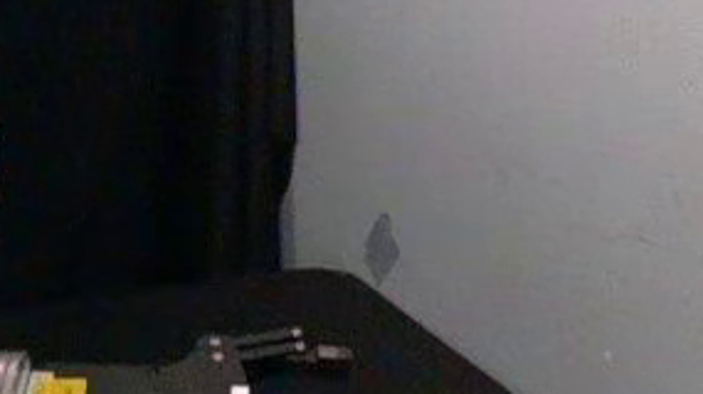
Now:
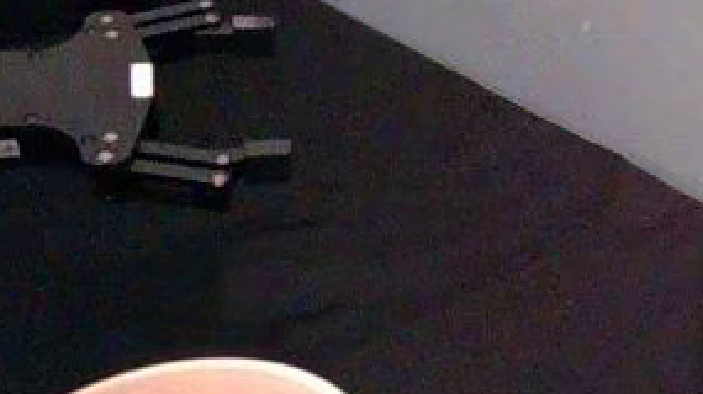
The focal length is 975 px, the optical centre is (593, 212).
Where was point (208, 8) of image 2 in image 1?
[298, 336]
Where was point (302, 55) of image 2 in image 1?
[343, 337]
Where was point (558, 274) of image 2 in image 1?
out of view
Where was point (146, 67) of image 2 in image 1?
[243, 390]
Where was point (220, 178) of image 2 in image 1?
out of view
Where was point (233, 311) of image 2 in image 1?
out of view
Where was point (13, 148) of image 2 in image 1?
out of view
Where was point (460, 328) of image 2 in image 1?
out of view
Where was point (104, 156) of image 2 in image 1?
out of view
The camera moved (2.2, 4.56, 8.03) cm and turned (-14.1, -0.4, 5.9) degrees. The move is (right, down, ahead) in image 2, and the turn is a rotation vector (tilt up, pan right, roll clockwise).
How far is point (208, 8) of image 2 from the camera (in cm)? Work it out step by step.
Match in image 1: (298, 336)
Lens distortion: small
Without the rotation = (298, 336) rotated by (14.1, 0.4, -5.9) degrees = (309, 125)
Shift in y = 125 - 8 = 117 px
Pixels from centre = 125 - 212 = -87 px
Depth = (focal length * move down - pixels from centre * move ahead) / shift = (975 * 4.56 - (-87) * 8.03) / 117 = (4446 - (-698.61)) / 117 = 5144.61 / 117 = 44.0 cm
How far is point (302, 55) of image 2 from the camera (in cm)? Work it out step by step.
Match in image 1: (343, 337)
Lens distortion: small
Without the rotation = (343, 337) rotated by (14.1, 0.4, -5.9) degrees = (353, 121)
Shift in y = 121 - 55 = 66 px
Pixels from centre = 121 - 212 = -91 px
Depth = (focal length * move down - pixels from centre * move ahead) / shift = (975 * 4.56 - (-91) * 8.03) / 66 = (4446 - (-730.73)) / 66 = 5176.73 / 66 = 78.4 cm
